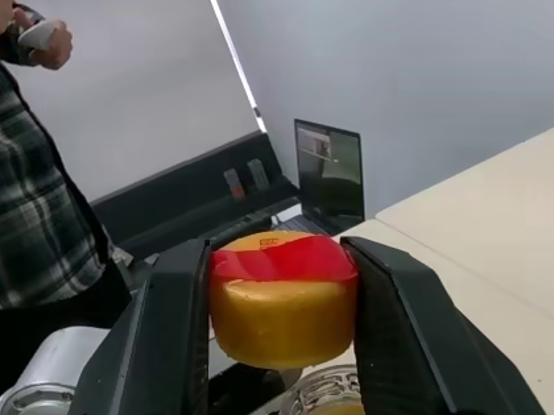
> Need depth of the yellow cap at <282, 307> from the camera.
About 8.4 centimetres.
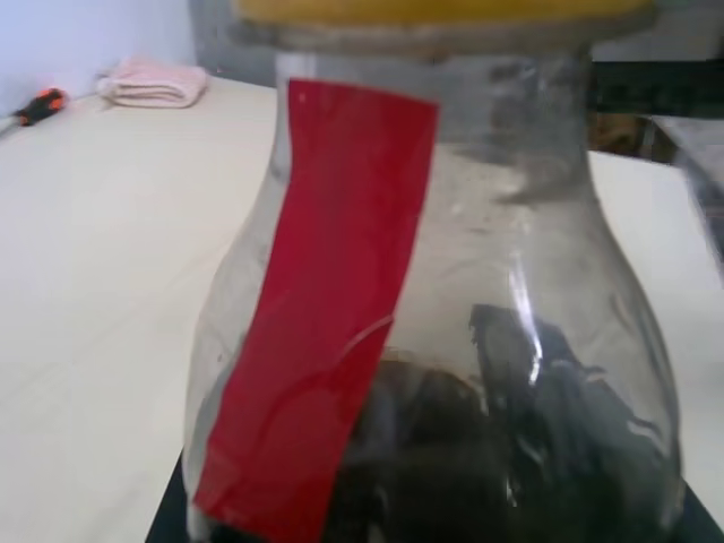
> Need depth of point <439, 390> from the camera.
About 9.2 centimetres.
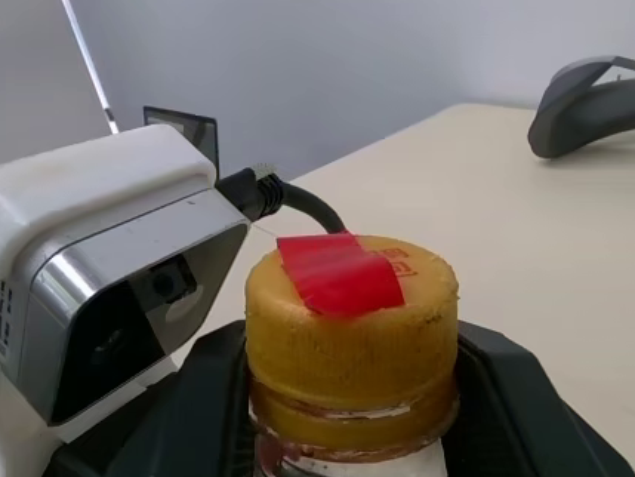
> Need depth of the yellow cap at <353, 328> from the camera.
About 6.7 centimetres.
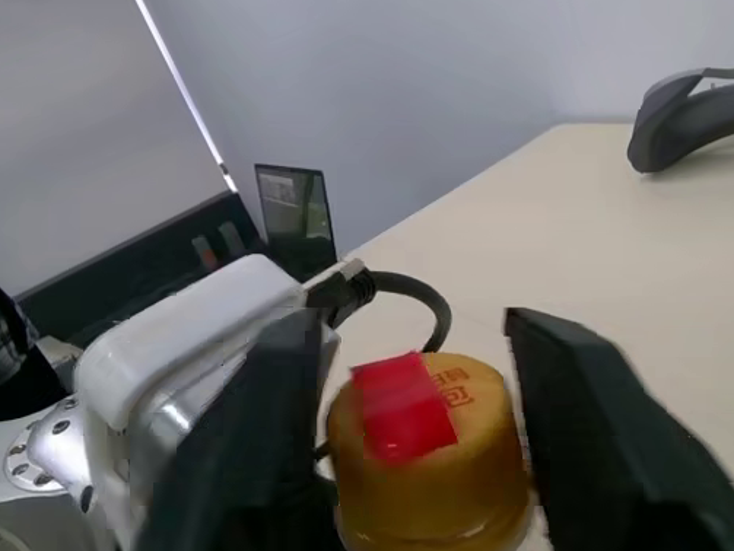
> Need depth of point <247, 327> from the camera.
About 11.1 centimetres.
